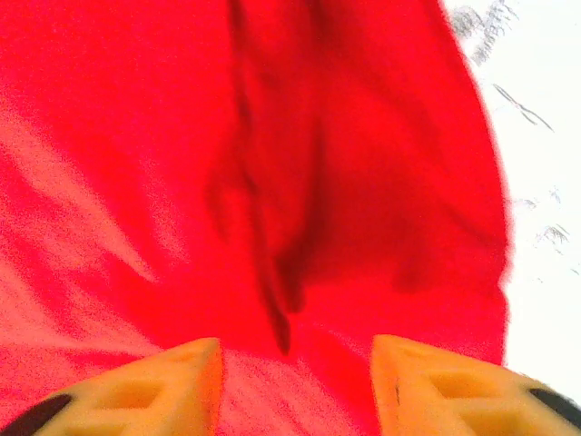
- Checking: how far is the spot at pixel column 34, row 283 from my camera right now? Tell me briefly.
- 15.9 centimeters or so.
- Between the spot at pixel column 92, row 259 and the spot at pixel column 527, row 307, which is at greater depth? Answer in a sentence.
- The spot at pixel column 92, row 259 lies farther out.
- Check if the spot at pixel column 396, row 62 is closer to camera than the spot at pixel column 152, row 78.
- yes
- Report the depth value at the spot at pixel column 54, row 52. Tell me briefly.
- 13.8 centimeters from the camera.
- Is it more than 5 centimeters from the camera to the spot at pixel column 136, row 29?
- yes
